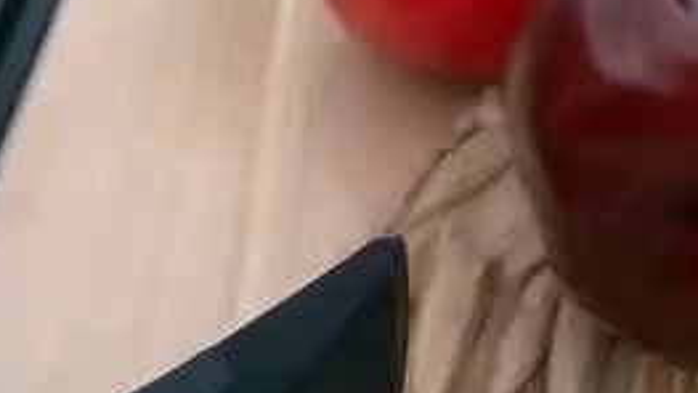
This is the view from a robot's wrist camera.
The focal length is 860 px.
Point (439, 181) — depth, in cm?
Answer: 18.7 centimetres
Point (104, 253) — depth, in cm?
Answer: 19.2 centimetres
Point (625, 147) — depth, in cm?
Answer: 10.4 centimetres
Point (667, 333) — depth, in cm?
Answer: 12.0 centimetres
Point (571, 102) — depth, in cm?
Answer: 10.8 centimetres
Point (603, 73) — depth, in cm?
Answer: 10.3 centimetres
